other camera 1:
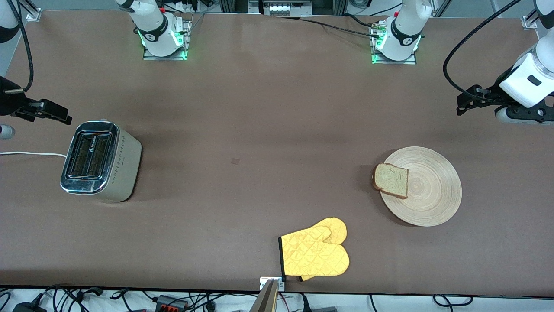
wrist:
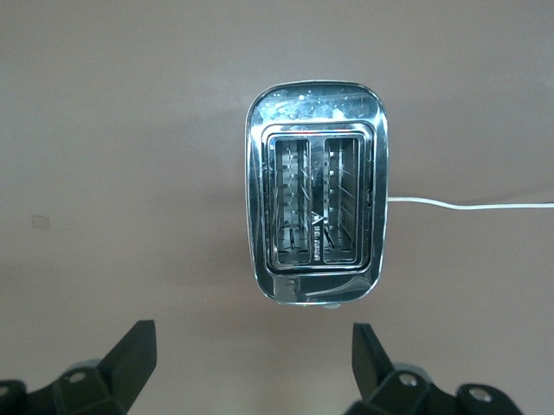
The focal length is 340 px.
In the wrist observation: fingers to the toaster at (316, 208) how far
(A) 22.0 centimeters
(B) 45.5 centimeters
(A) 22.0 centimeters
